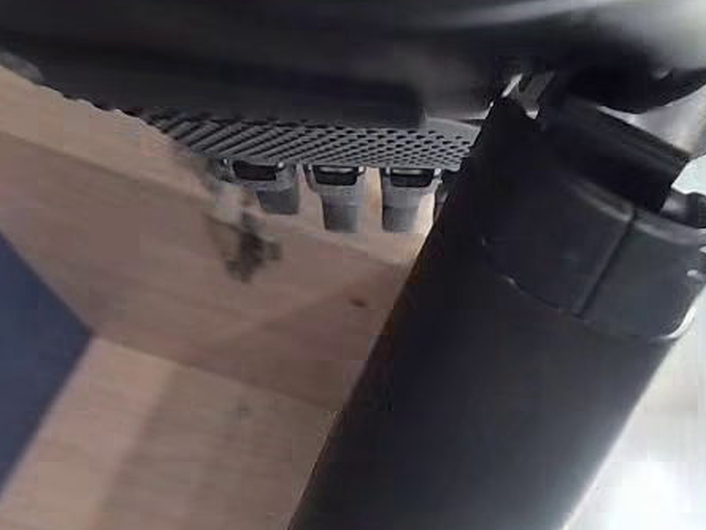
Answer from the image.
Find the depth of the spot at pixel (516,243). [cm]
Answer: 4.3 centimeters.
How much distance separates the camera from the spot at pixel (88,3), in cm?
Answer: 4.7 centimeters.
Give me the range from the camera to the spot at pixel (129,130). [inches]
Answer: 11.3 inches.
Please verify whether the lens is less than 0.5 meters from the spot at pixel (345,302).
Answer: Yes.
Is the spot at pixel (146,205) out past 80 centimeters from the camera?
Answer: No.
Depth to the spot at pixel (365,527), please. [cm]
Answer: 5.4 centimeters.
